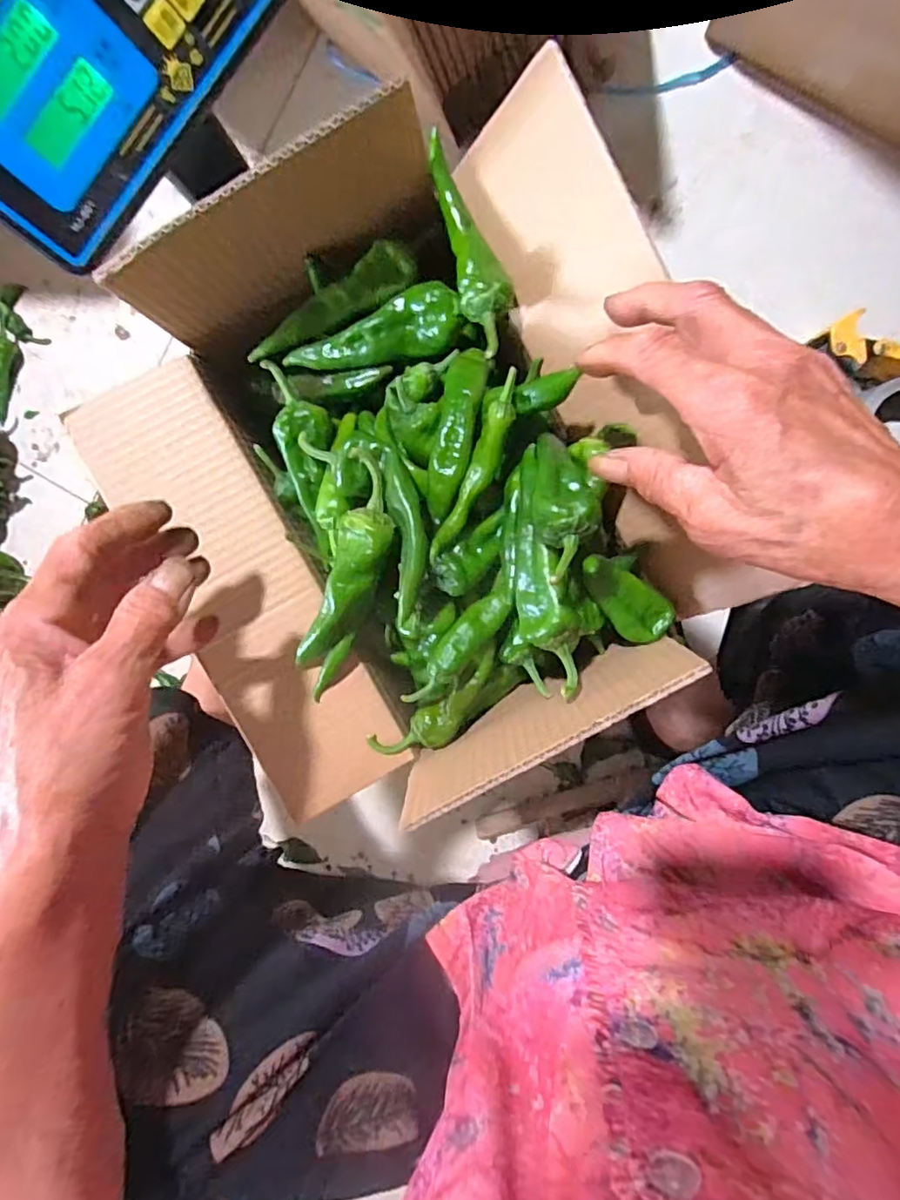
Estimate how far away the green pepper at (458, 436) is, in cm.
32.9
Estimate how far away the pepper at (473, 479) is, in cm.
31.8
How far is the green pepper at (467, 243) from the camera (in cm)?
32.0
